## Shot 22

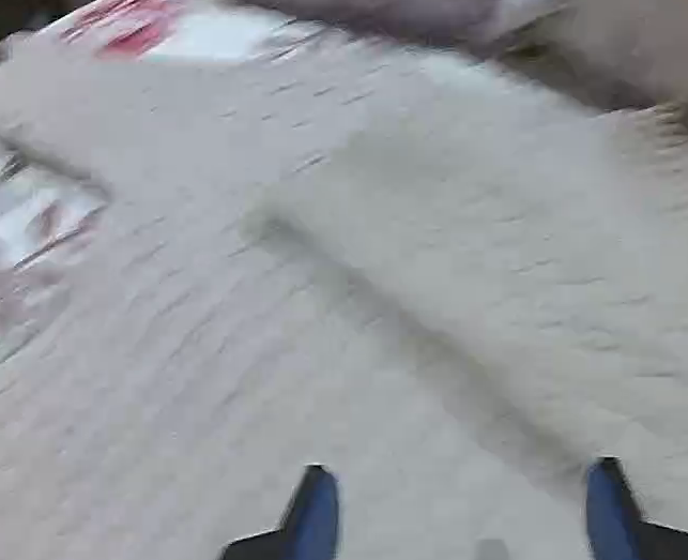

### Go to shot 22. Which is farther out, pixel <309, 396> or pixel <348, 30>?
pixel <348, 30>

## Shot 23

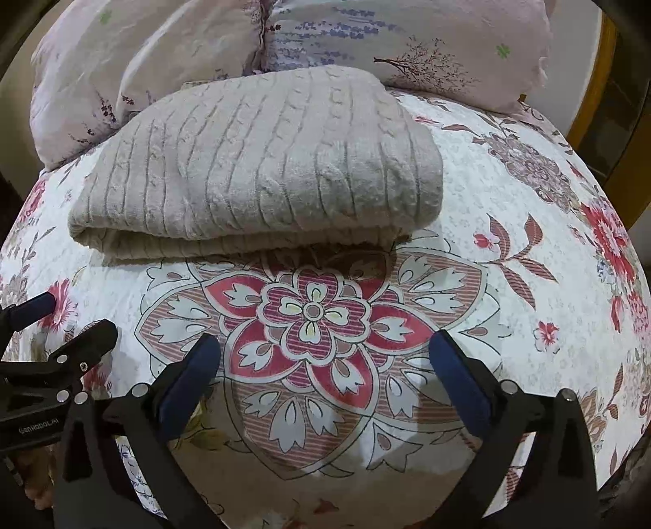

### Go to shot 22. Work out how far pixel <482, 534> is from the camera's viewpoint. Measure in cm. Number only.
17.9

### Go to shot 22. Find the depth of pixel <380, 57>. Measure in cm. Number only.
35.6

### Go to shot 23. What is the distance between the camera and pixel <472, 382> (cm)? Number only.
7.0

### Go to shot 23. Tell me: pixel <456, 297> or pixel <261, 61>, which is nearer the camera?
pixel <456, 297>

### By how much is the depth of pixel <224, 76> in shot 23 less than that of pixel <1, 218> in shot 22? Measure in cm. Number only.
9.8

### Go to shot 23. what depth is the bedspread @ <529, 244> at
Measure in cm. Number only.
14.2

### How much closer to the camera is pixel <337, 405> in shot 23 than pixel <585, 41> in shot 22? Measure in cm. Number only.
18.5

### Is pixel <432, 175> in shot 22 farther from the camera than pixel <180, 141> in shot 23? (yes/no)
yes

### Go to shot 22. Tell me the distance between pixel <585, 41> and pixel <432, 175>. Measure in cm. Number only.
10.1

